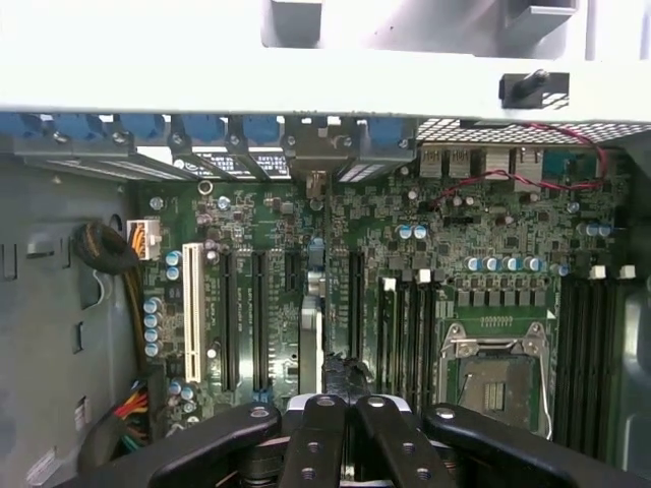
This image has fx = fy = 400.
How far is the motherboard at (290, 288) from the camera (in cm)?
26.4
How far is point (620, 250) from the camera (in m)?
0.268
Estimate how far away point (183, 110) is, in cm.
10.3
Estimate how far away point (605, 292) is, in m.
0.266
